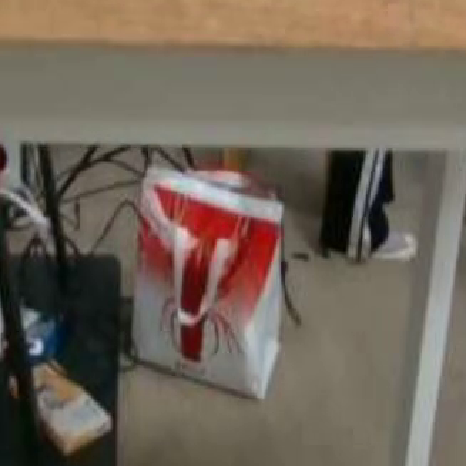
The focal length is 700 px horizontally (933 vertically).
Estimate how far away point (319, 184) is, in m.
2.359
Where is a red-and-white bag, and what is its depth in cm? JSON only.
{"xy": [207, 284], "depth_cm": 134.4}
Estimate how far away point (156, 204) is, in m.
1.399
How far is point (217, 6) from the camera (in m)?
0.163
